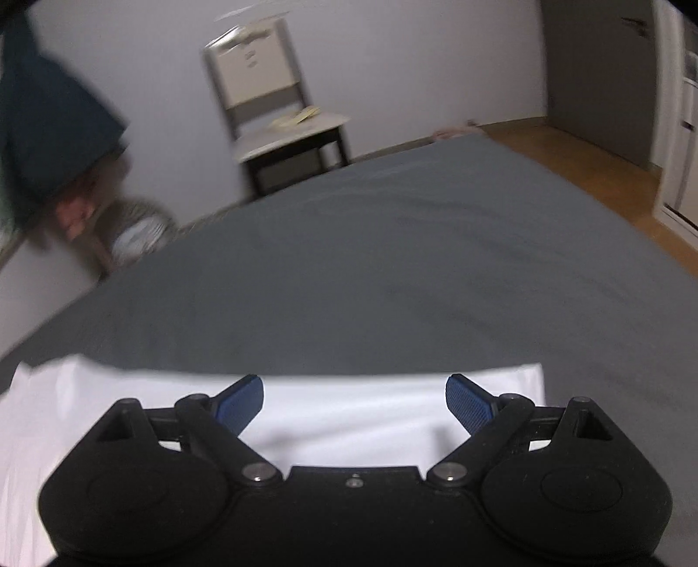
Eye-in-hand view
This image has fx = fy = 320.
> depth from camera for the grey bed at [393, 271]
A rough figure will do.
Roughly 333 mm
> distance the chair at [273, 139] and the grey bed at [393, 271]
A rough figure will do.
Roughly 1017 mm
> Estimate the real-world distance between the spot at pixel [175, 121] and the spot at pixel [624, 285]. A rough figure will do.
Roughly 1670 mm
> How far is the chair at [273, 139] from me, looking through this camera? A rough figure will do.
Roughly 1092 mm
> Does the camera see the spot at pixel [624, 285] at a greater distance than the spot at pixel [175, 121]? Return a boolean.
False
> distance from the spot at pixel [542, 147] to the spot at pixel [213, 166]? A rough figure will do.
Roughly 2023 mm
